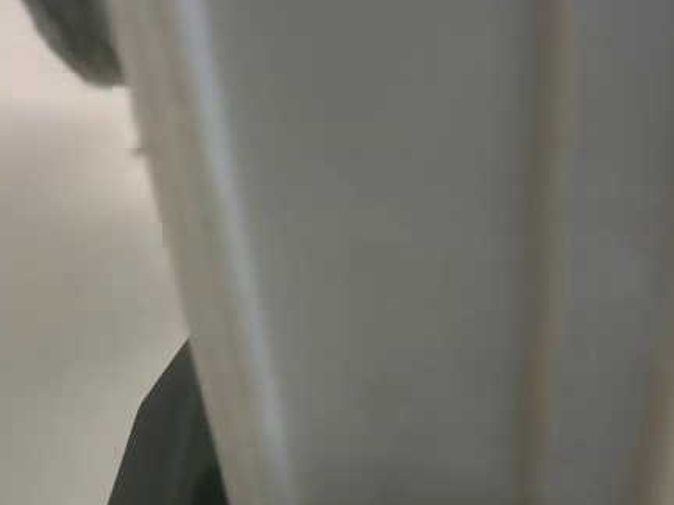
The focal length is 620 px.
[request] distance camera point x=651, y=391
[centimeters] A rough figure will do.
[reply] Its depth is about 6 centimeters.
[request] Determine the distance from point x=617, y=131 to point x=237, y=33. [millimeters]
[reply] Approximately 31 millimeters.
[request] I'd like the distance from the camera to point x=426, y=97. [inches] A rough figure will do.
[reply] About 2 inches from the camera.
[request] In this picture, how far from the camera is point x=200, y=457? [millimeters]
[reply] It's about 62 millimeters away.
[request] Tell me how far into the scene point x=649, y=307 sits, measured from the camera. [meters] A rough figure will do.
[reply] Approximately 0.05 meters.
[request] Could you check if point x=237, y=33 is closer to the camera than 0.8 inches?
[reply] no
